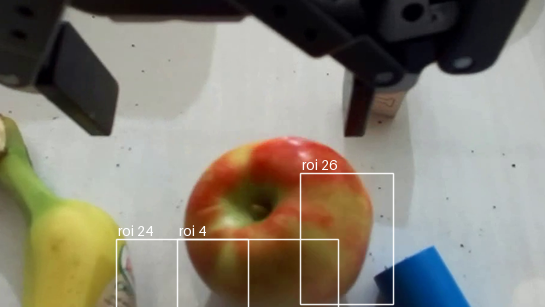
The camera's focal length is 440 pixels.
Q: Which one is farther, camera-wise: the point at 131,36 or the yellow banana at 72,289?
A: point at 131,36
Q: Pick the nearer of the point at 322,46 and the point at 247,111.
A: point at 322,46
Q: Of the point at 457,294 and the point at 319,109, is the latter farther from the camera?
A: yes
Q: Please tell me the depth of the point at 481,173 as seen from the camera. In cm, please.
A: 21.5
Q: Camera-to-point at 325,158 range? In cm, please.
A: 14.8
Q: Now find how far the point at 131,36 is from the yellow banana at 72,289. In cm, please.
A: 14.2
